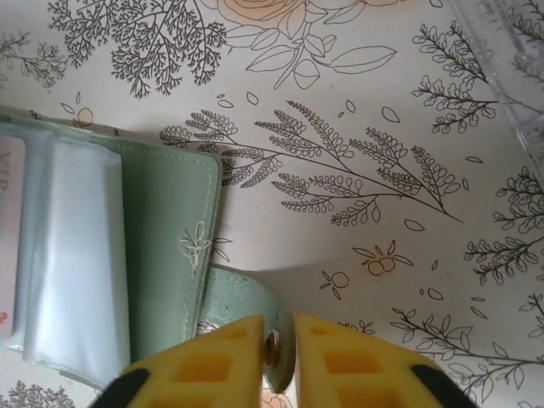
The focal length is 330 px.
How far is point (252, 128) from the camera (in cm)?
11.9
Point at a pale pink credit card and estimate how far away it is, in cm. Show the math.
Position in the image: (12, 146)
Edges: (12, 137), (12, 329)
Size in the image = 329 - 137 = 192 px
True size ≈ 8.3 cm
Distance = focal length * true size / size in the image = 330 * 8.3 / 192 = 14.3 cm
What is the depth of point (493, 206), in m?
0.102
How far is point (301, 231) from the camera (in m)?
0.117
